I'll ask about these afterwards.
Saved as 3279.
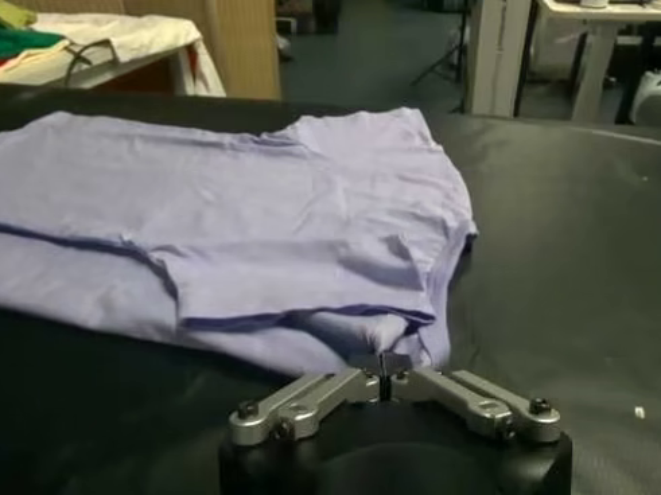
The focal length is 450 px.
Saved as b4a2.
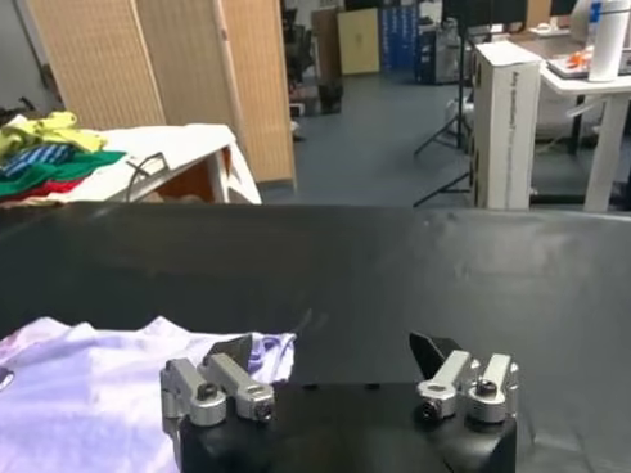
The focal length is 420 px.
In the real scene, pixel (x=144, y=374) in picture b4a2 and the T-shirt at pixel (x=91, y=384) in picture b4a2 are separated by 40 millimeters, point to point.
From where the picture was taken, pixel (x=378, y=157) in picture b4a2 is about 3300 millimeters away.
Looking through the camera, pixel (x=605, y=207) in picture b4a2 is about 1326 millimeters away.
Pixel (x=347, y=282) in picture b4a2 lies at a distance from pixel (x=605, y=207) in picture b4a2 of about 1247 millimeters.
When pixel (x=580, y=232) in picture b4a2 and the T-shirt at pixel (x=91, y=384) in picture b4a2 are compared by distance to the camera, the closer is the T-shirt at pixel (x=91, y=384) in picture b4a2.
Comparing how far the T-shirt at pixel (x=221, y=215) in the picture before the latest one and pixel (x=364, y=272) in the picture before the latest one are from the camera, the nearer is pixel (x=364, y=272) in the picture before the latest one.
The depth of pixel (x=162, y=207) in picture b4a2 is 710 millimeters.
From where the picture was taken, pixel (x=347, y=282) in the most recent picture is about 451 millimeters away.
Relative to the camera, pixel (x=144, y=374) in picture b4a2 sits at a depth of 341 millimeters.
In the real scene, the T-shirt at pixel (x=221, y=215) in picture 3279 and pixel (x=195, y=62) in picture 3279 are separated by 1037 millimeters, point to point.
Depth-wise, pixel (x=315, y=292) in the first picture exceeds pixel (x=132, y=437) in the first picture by 56 millimeters.
